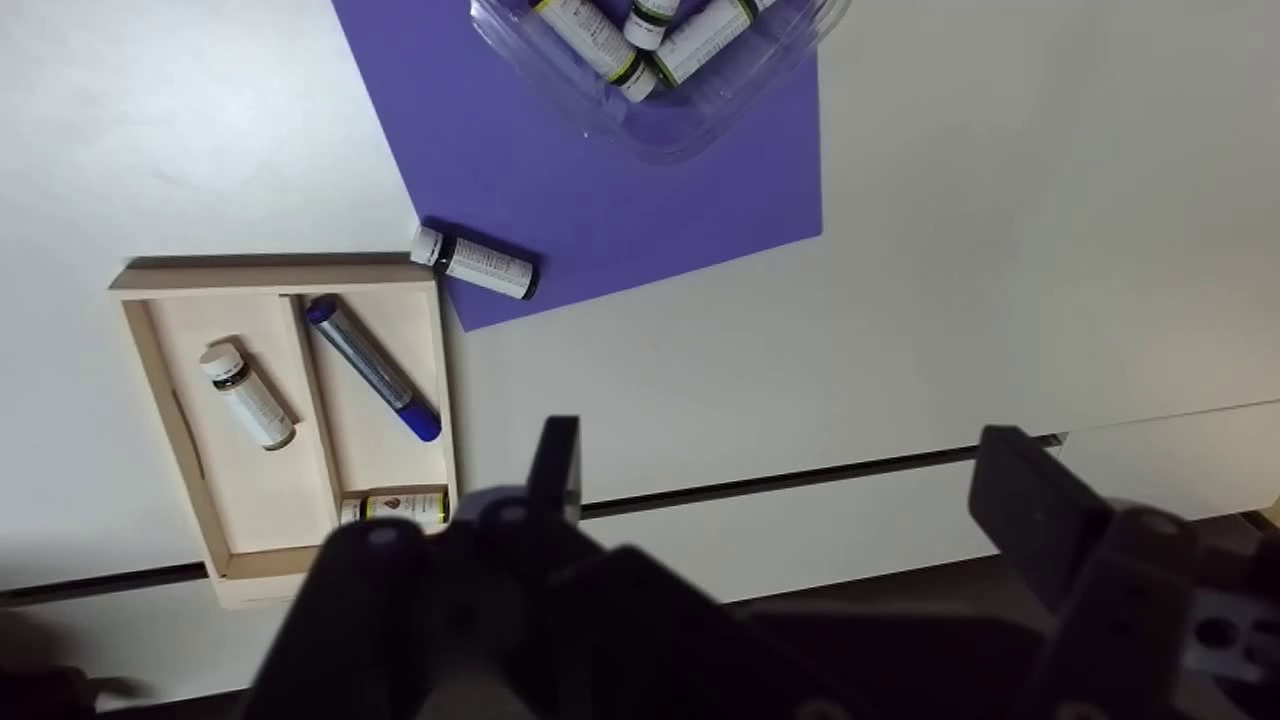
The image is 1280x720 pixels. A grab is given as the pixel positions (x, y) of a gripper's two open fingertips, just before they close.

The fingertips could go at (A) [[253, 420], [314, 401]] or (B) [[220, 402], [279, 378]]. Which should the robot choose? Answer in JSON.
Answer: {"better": "B", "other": "blocked"}

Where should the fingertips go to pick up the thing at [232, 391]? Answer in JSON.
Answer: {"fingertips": [[221, 403], [284, 384]]}

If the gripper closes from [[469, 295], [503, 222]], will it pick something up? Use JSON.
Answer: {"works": true}

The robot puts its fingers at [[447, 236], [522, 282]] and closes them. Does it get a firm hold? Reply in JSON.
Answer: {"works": false, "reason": "too_narrow"}

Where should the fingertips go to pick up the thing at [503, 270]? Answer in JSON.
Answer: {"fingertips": [[470, 298], [481, 210]]}

